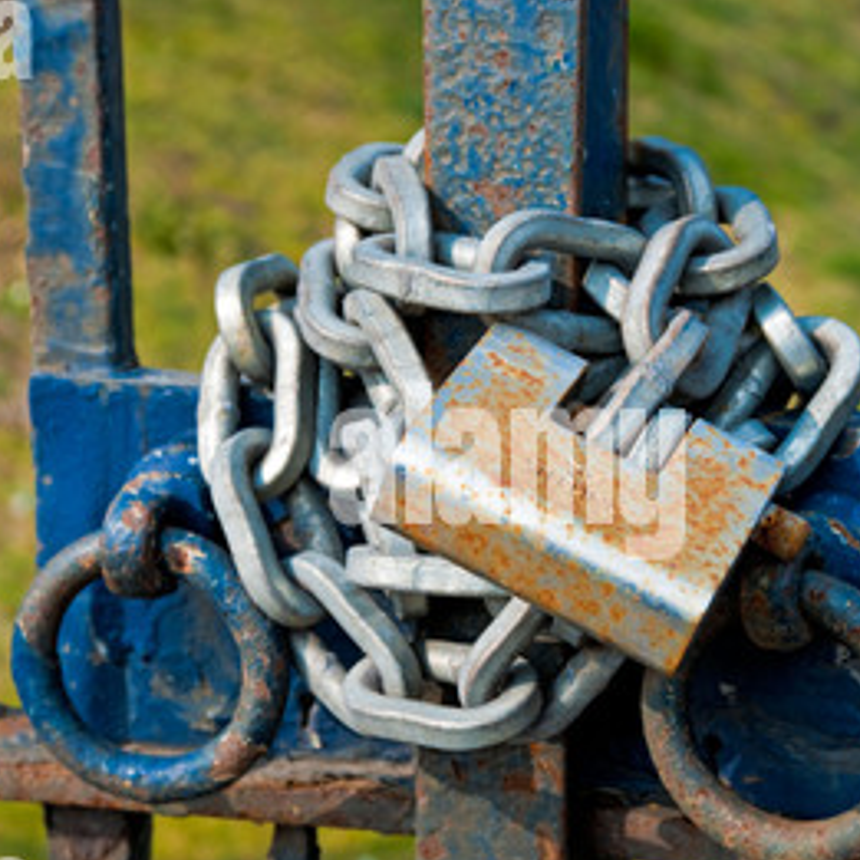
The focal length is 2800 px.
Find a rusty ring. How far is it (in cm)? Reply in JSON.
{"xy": [822, 831], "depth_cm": 66.6}
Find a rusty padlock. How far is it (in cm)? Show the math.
Position in the image: (578, 499)
Opposite edges: (406, 423), (733, 568)
Size in the image = sqrt((733 - 406)^2 + (568 - 423)^2) = 358 px
Physical size: about 8.2 cm
Distance from the camera = focal length * physical size / size in the image = 2800 * 8.2 / 358 = 64.1 cm
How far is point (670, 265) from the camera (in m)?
0.67
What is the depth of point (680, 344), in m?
0.66
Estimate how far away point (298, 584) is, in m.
0.69
